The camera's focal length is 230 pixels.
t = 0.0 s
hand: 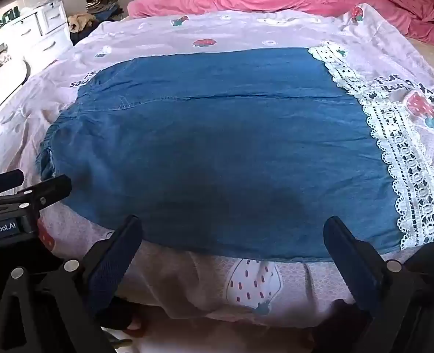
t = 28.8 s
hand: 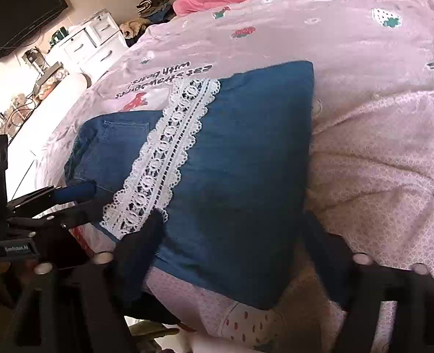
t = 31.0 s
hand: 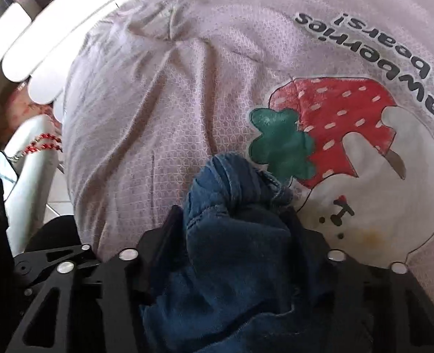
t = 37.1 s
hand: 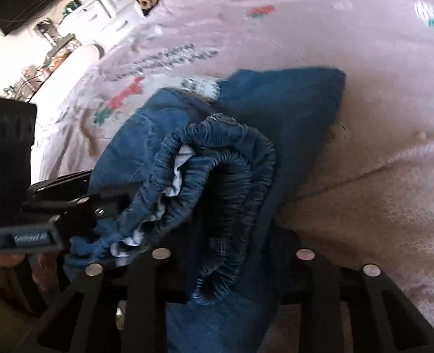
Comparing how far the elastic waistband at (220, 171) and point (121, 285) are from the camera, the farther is the elastic waistband at (220, 171).
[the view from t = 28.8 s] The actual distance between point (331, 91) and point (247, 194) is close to 14 cm.
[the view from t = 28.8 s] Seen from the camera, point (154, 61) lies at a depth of 50 cm.
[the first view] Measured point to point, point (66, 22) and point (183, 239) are 187 cm apart.
